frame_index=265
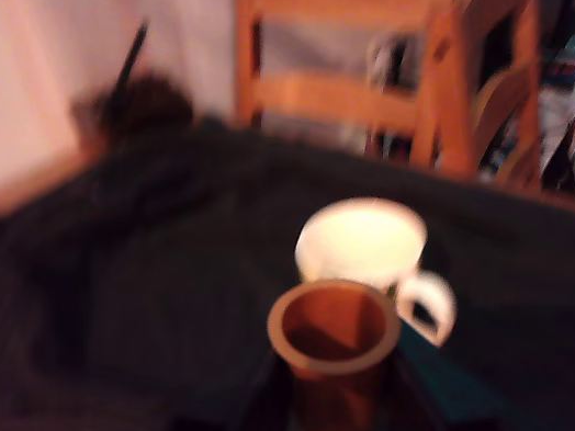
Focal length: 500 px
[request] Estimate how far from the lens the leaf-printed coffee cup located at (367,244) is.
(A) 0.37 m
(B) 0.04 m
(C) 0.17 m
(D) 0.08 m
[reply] A
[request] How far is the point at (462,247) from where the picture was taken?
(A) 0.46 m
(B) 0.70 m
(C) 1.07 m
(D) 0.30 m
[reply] A
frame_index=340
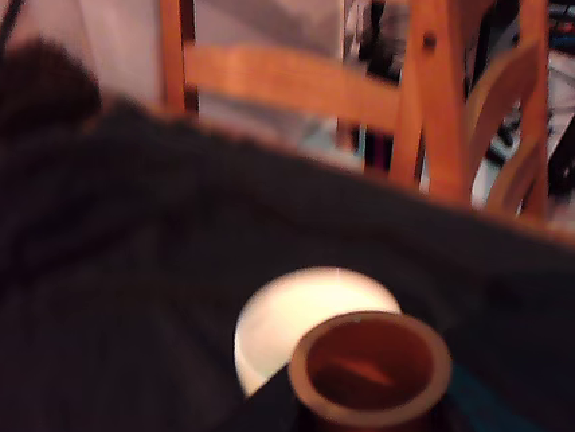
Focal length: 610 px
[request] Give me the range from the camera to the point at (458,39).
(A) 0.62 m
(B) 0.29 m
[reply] A
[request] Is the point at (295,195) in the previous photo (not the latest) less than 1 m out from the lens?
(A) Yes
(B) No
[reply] A
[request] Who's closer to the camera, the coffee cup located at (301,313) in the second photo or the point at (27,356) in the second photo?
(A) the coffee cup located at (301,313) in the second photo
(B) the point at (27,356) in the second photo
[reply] A
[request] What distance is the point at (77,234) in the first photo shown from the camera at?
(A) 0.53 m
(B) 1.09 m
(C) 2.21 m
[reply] A
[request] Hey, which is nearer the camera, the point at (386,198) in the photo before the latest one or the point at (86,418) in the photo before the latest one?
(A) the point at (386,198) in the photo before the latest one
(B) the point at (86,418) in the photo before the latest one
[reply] B
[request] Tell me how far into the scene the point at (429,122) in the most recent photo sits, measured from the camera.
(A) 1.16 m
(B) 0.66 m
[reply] B
